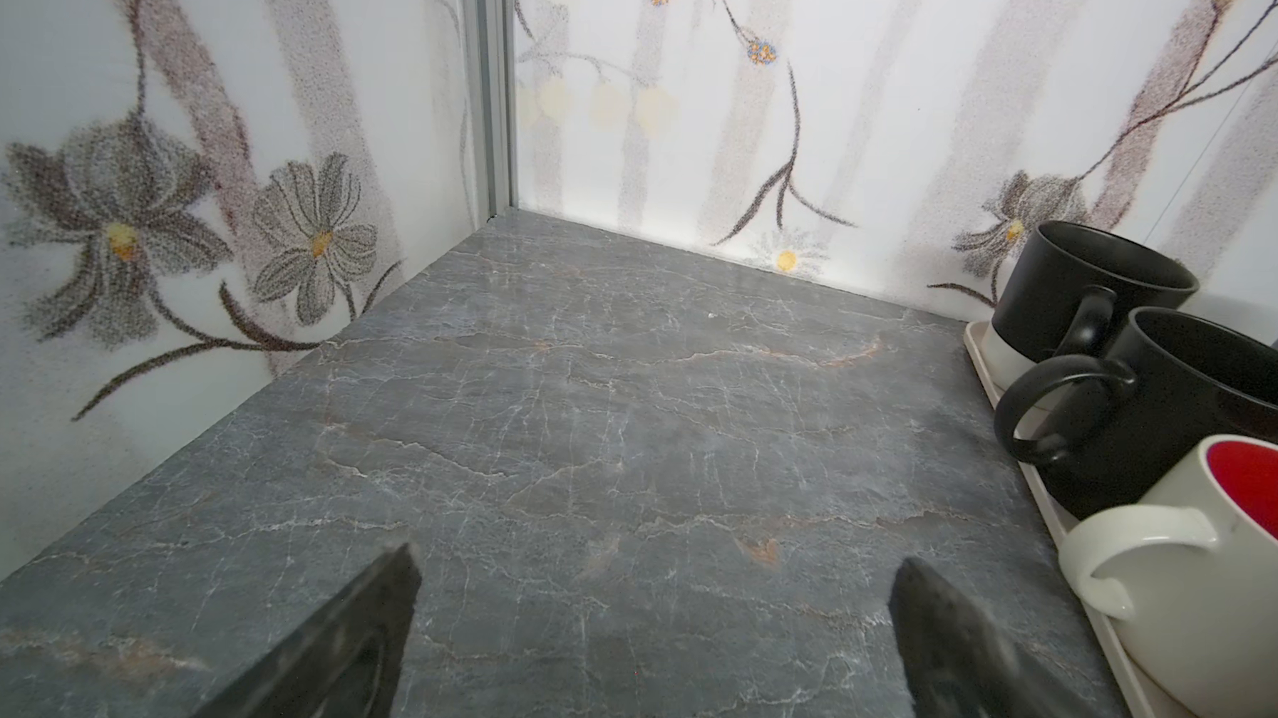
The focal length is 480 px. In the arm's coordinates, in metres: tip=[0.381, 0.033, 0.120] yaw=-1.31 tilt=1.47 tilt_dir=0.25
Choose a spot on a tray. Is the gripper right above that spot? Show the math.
Tray: pixel (1147, 704)
Going straight down, the gripper lands: below the image
Gap right in the image ≈ 0.211 m
Gap up in the image ≈ 0.026 m
Image right, in the arm's axes = (cos(yaw), sin(yaw)) = (cos(-1.31), sin(-1.31)) = (0.258, -0.966)
Image up, in the arm's axes = (-sin(yaw), cos(yaw)) = (0.966, 0.258)
Move = gap right × image right + gap up × image up = 0.211 × (0.258, -0.966) + 0.026 × (0.966, 0.258) = (0.080, -0.197) m
Goal = tip + move = (0.381, 0.033) + (0.080, -0.197) = (0.461, -0.164) m
Distance to move = √(0.080² + (-0.197)²) = 0.213 m
Lined up (within 0.02 m)? 0.213 ≥ 0.02, so no
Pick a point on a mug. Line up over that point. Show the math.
Mug: pixel (1204, 559)
Going straight down, the gripper lands: below the image
Gap right in the image ≈ 0.219 m
Gap up in the image ≈ 0.050 m
Image right, in the arm's axes = (cos(yaw), sin(yaw)) = (cos(-1.31), sin(-1.31)) = (0.258, -0.966)
Image up, in the arm's axes = (-sin(yaw), cos(yaw)) = (0.966, 0.258)
Move = gap right × image right + gap up × image up = 0.219 × (0.258, -0.966) + 0.050 × (0.966, 0.258) = (0.105, -0.199) m
Goal = tip + move = (0.381, 0.033) + (0.105, -0.199) = (0.486, -0.166) m
Distance to move = √(0.105² + (-0.199)²) = 0.225 m
Lined up before moving (within 0.02 m)? 0.225 ≥ 0.02, so no
